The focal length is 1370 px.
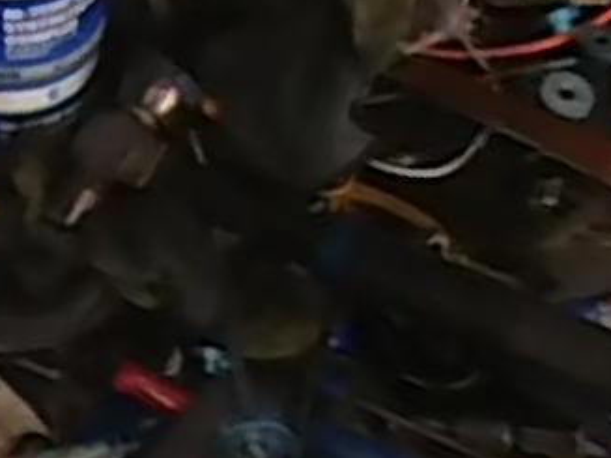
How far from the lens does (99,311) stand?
0.68 m

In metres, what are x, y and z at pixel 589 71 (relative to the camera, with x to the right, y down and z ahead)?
(0.160, -0.089, 0.793)

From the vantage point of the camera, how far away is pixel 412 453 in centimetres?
68.0

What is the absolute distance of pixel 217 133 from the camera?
0.76 metres

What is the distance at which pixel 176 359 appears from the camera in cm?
68.9

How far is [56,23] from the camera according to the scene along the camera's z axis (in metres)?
0.69

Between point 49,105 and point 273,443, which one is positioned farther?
point 49,105

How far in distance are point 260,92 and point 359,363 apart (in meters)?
0.16

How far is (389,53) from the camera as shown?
2.598 feet

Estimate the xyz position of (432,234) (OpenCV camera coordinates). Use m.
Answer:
(0.066, 0.003, 0.735)

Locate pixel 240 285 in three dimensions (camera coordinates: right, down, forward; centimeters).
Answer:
(-3.2, 2.7, 66.6)

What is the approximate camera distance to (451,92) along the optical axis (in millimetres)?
769

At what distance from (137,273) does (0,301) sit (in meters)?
0.08

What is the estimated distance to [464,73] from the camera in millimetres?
787

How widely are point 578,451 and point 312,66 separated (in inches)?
9.19

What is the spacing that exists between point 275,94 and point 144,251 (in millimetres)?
131

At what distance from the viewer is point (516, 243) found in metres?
0.75

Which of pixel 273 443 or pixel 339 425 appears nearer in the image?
pixel 273 443

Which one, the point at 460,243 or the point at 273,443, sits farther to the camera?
the point at 460,243

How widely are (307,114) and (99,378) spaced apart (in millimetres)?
178

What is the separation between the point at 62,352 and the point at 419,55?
10.67 inches
